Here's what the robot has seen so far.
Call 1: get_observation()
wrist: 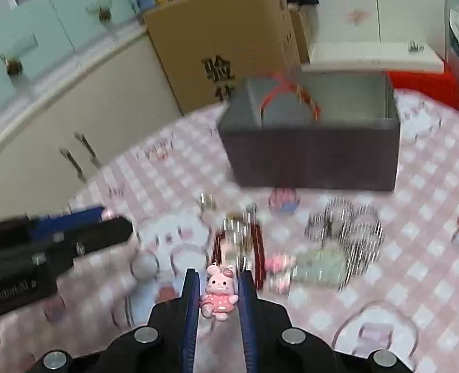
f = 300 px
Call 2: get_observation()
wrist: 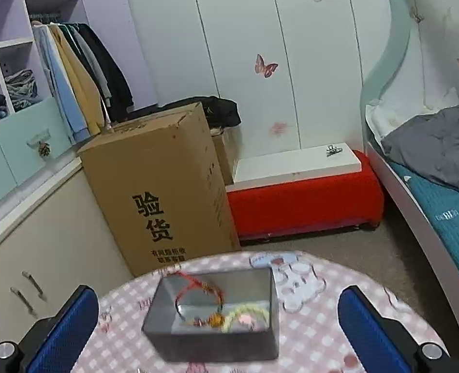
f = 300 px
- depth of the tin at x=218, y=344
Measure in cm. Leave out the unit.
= 28.1
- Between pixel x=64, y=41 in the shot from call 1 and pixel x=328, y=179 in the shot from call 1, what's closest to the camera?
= pixel x=328, y=179 in the shot from call 1
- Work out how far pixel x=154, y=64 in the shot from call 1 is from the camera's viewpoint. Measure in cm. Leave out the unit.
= 102.3
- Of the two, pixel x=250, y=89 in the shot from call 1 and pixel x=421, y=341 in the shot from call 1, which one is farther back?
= pixel x=250, y=89 in the shot from call 1
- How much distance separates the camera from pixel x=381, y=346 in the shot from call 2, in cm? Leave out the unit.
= 7.2
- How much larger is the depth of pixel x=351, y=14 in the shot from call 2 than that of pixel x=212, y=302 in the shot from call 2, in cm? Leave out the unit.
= 89.8
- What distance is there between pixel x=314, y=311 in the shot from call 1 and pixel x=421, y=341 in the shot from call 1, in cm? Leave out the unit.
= 7.5
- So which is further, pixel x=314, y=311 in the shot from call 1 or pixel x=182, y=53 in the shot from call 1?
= pixel x=182, y=53 in the shot from call 1
